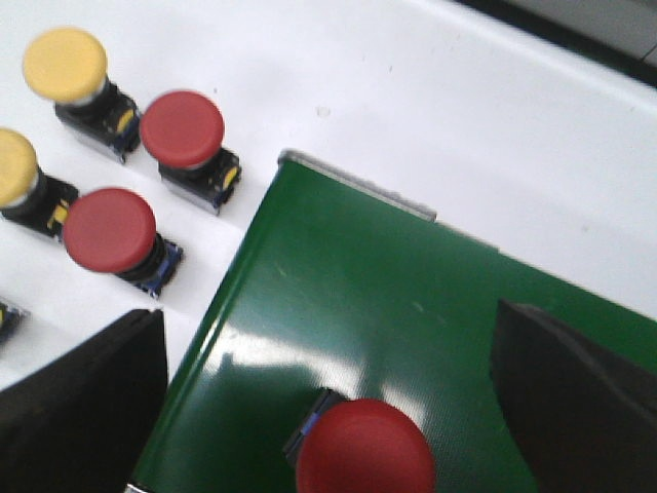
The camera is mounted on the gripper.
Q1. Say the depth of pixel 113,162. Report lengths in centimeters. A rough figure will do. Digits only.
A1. 31

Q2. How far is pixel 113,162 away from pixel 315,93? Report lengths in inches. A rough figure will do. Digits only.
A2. 5

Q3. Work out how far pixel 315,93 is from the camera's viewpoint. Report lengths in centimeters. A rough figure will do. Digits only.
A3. 33

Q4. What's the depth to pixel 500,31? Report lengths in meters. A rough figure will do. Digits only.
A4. 0.35

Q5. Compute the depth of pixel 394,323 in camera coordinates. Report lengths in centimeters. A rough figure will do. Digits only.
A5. 22

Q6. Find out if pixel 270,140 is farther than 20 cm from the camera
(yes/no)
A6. yes

